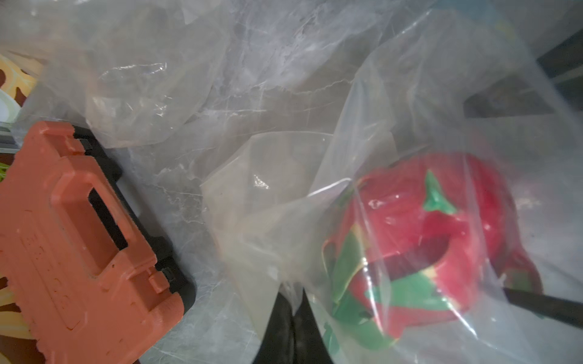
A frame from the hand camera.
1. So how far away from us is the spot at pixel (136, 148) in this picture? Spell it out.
Twenty-six centimetres.
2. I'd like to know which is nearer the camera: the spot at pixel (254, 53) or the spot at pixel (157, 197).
The spot at pixel (254, 53).
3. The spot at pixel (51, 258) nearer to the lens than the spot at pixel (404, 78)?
No.
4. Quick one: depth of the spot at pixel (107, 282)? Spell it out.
Twenty centimetres.
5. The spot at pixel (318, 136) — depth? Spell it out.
Twenty centimetres.
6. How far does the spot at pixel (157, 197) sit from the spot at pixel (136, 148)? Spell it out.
Seven centimetres.
